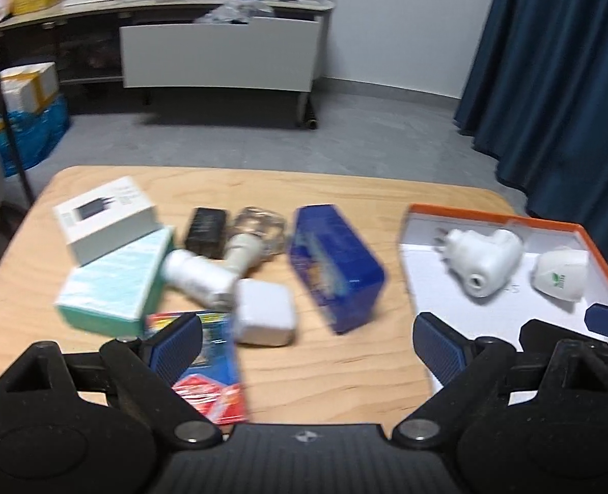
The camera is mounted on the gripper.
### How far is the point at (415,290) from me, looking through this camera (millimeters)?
316 millimeters

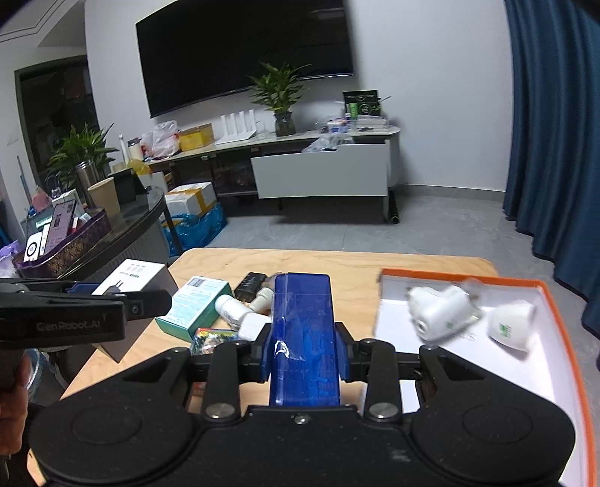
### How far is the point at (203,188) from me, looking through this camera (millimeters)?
1406 millimeters

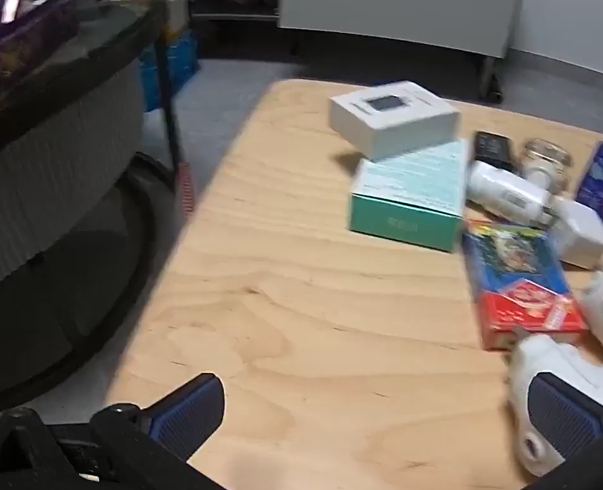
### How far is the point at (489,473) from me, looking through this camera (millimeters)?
179 millimeters

